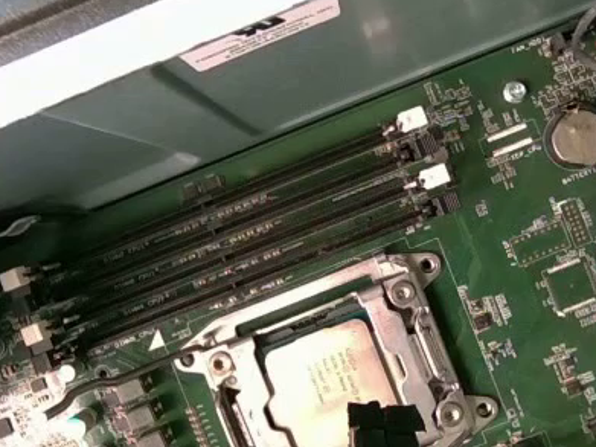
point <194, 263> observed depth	22.4 cm
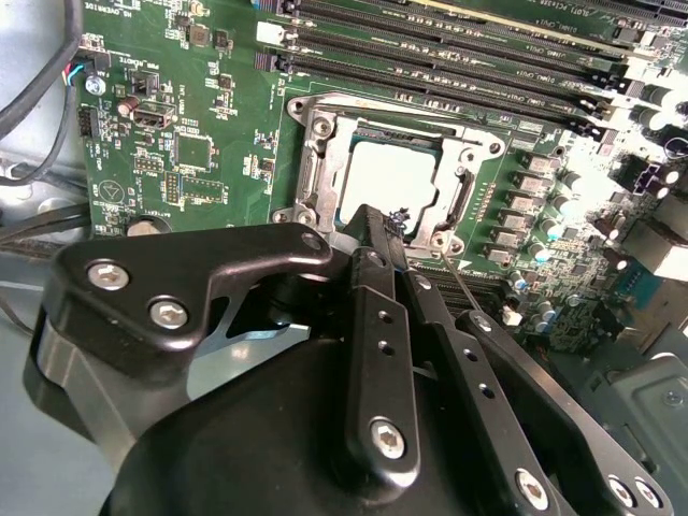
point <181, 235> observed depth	9.1 cm
